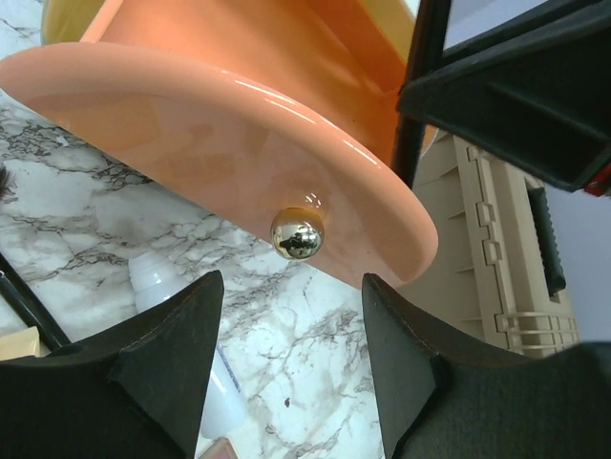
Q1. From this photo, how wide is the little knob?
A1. 22 millimeters.

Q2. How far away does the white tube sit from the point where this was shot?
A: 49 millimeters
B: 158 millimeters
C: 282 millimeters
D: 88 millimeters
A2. C: 282 millimeters

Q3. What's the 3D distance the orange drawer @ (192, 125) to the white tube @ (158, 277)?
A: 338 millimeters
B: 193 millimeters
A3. B: 193 millimeters

